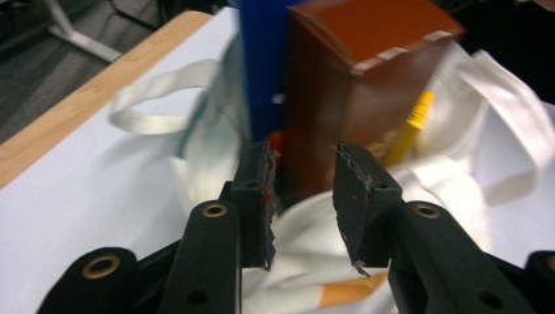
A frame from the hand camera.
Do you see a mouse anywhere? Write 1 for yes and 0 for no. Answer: 0
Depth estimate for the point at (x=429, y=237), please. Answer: 62mm
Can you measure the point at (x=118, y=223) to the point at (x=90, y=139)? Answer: 114mm
